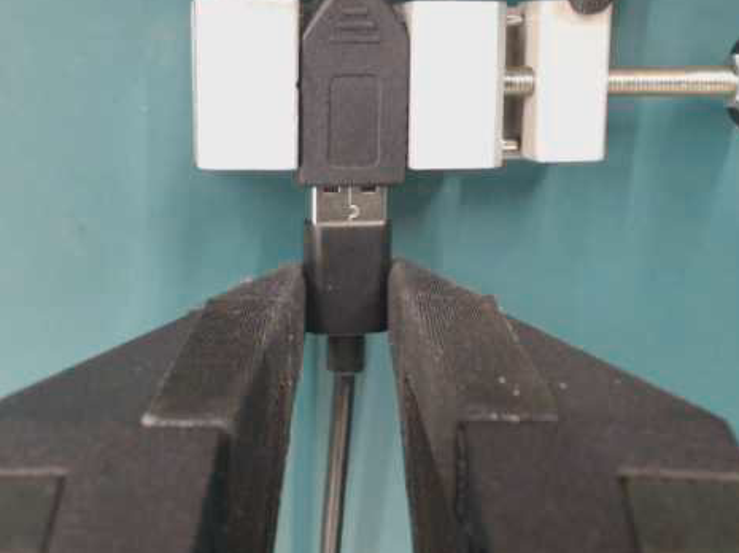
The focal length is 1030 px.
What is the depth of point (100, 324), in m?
0.167
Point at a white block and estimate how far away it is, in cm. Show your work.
Position in the image: (243, 34)
Endpoints: (194, 83), (297, 83)
Size in pixels = 297 - 194 = 103 px
Actual size ≈ 1.4 cm
Depth = focal length · actual size / size in pixels = 1030 · 1.4 / 103 = 14.0 cm
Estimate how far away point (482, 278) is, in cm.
18.0
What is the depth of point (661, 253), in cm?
18.6
